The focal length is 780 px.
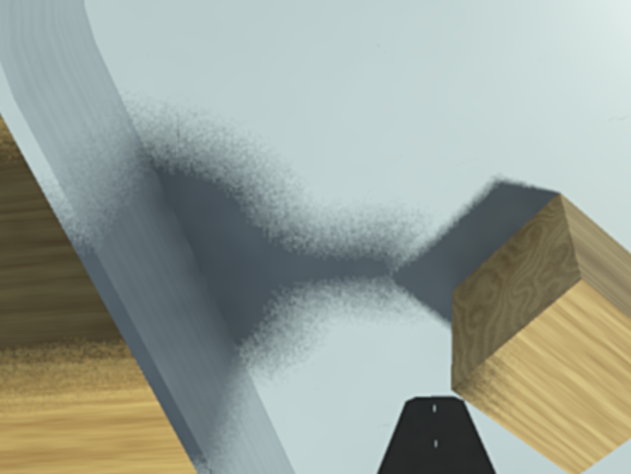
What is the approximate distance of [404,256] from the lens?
0.177m

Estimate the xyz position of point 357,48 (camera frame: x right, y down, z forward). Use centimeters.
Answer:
(0.8, -3.8, 15.5)

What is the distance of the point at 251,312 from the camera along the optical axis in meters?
0.192

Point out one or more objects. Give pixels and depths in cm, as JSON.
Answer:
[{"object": "tray", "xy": [490, 76], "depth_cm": 15.3}, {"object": "block", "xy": [569, 340], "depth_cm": 14.0}]

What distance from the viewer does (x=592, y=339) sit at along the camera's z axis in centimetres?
13.9

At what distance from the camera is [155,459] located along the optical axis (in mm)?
226

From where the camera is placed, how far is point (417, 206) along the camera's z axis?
0.558 feet

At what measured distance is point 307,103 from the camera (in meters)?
0.163

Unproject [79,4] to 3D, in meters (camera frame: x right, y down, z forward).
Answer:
(-0.045, -0.045, 0.158)

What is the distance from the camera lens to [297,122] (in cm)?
16.5

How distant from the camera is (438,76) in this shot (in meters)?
0.155
